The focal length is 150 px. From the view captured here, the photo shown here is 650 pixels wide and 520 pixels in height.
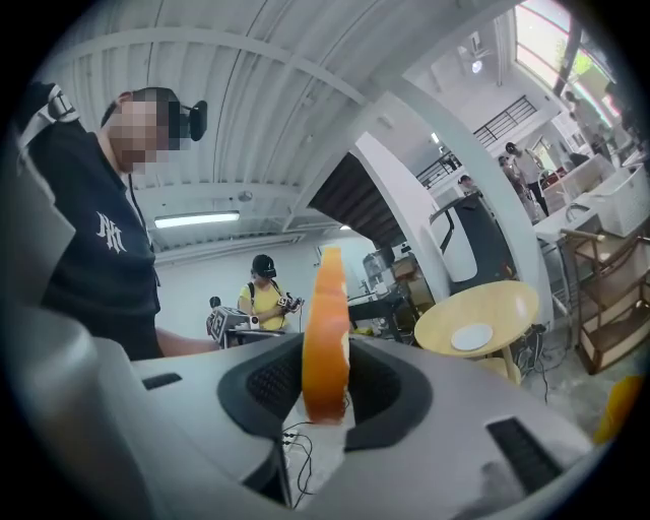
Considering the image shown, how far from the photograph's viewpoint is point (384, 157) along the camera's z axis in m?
2.11

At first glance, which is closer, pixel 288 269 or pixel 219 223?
pixel 219 223

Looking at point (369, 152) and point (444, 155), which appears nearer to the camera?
point (369, 152)

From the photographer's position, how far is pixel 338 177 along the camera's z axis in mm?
2274

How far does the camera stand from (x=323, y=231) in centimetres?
434.3

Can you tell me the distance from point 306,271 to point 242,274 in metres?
1.47

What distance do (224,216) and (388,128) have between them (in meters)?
5.54

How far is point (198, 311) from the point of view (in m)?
2.29

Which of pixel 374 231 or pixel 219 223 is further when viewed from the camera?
pixel 374 231

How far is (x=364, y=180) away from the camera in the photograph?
7.427ft

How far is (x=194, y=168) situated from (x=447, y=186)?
247.31 inches

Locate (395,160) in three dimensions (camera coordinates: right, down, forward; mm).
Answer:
(1342, -1897, 2542)

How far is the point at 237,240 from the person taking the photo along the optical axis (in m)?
2.88

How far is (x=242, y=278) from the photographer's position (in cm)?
292.8

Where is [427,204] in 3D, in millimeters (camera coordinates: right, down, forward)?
(1806, -977, 2394)

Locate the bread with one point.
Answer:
(326,334)

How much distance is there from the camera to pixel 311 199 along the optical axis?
2.51 meters

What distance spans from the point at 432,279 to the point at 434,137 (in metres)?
6.66

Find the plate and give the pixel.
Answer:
(471, 336)
